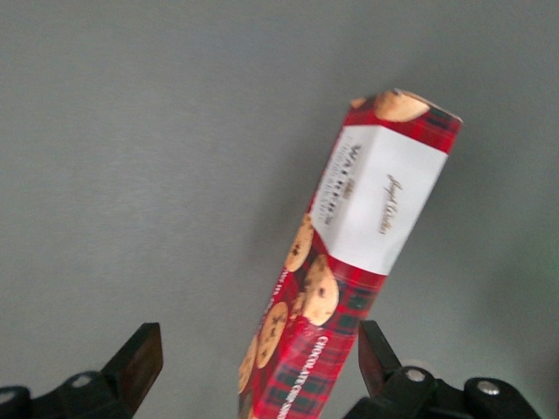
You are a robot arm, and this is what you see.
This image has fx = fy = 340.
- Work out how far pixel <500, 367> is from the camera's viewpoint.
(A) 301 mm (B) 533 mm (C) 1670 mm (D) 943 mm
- (A) 301 mm
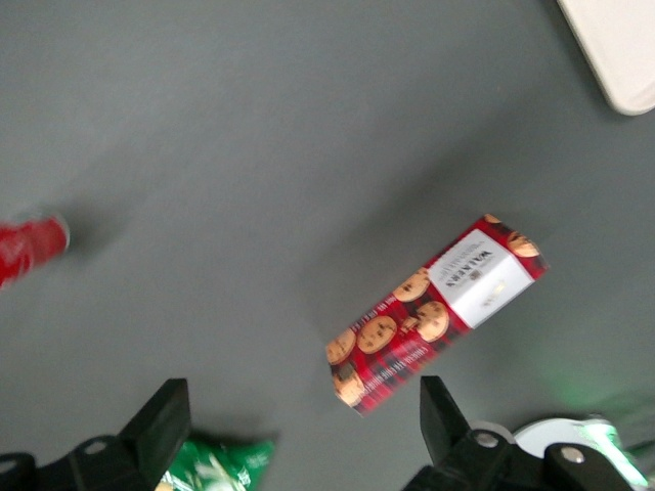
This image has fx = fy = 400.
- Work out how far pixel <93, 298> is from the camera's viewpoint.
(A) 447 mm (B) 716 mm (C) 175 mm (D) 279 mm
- (A) 447 mm
